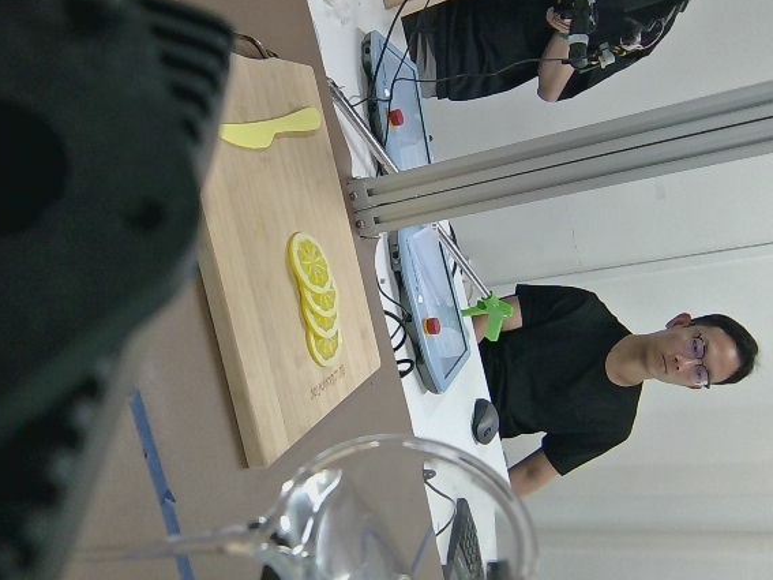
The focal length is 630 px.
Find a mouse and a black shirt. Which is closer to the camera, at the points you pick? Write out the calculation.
Mouse: at (487, 419), depth ~ 131.7 cm
Black shirt: at (550, 385), depth ~ 174.1 cm
Compare the depths: 131.7 < 174.1
Answer: mouse
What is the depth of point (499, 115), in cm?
248.7
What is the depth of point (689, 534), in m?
2.356
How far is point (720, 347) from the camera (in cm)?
159.5
